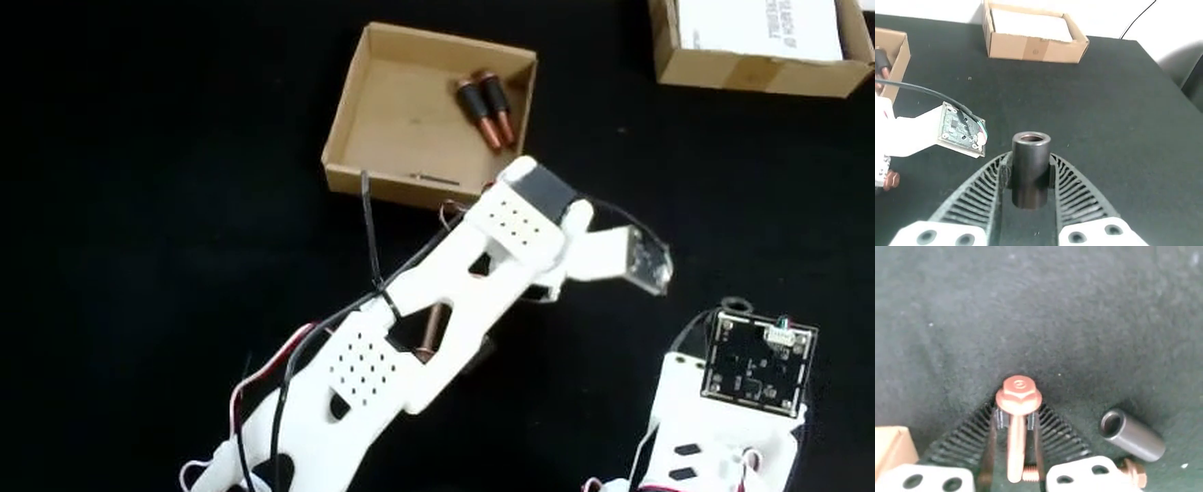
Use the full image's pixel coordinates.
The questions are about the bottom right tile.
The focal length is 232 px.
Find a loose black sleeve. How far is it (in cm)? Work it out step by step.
Pixel: (1131, 435)
Opposite edges: (1102, 417), (1162, 455)
Size in the image = √((1162 - 1102)² + (455 - 417)²) = 71 px
True size ≈ 4.3 cm
Depth = focal length × true size / size in the image = 232 × 4.3 / 71 = 14.1 cm
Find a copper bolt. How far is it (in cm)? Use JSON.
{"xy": [1017, 395], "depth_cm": 11.4}
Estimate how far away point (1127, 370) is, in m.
0.14
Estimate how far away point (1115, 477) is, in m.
0.07
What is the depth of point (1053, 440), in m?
0.09
